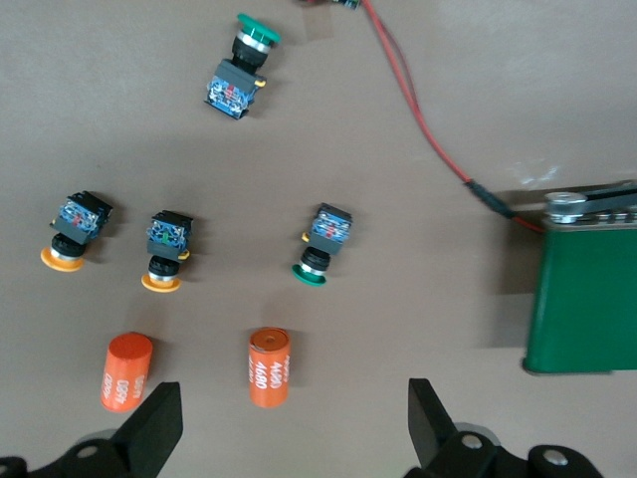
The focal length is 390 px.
the surface at (423, 254) camera depth: 408 millimetres
the surface at (420, 49) depth value: 335 millimetres
the surface at (227, 311) distance from viewpoint: 443 millimetres
the surface at (137, 203) or the surface at (561, 386) farther away: the surface at (561, 386)
measured depth of the surface at (124, 43): 341 millimetres
true distance the surface at (124, 43) to the surface at (423, 254): 348 millimetres
the surface at (447, 87) z distance from camera: 346 millimetres
the surface at (420, 49) → the surface at (561, 386) length: 425 millimetres
